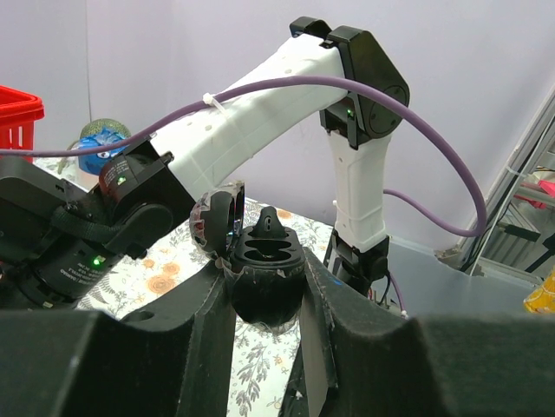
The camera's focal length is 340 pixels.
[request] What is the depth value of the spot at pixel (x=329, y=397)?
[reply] 6.8 cm
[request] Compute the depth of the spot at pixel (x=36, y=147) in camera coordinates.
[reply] 82.0 cm
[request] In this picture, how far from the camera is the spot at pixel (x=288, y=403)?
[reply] 41.8 cm
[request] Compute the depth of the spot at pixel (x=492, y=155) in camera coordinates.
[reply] 70.3 cm
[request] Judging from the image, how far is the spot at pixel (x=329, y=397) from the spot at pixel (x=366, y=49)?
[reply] 29.4 cm
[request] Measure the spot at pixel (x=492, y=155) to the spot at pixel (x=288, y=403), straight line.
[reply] 63.5 cm
